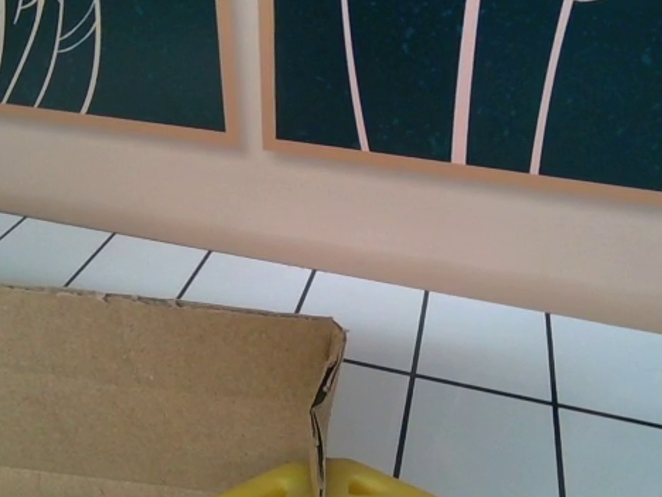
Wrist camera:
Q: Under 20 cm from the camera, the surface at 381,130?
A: no
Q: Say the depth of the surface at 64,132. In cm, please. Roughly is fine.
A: 49
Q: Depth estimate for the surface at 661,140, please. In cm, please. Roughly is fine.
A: 39
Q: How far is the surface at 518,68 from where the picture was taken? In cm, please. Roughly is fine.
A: 39
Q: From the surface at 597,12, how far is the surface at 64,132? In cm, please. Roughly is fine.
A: 43
